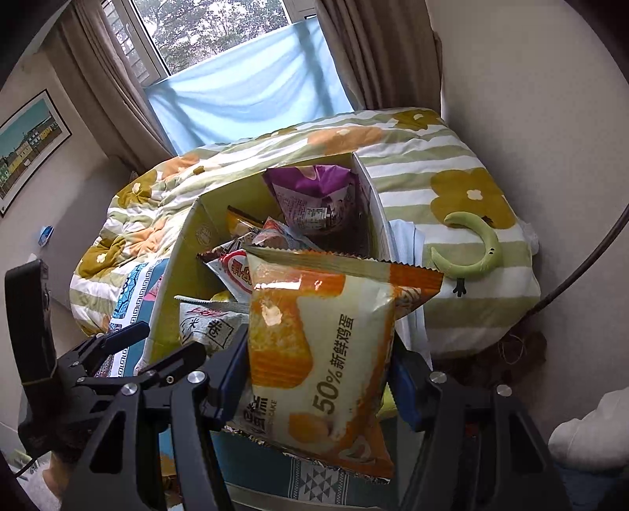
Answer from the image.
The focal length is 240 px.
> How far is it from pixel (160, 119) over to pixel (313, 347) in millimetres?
1824 millimeters
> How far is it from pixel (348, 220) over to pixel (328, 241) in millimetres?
37 millimeters
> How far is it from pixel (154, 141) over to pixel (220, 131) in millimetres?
448 millimeters
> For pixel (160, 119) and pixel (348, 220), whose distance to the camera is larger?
Pixel (160, 119).
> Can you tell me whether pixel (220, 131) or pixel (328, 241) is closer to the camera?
Pixel (328, 241) is closest.
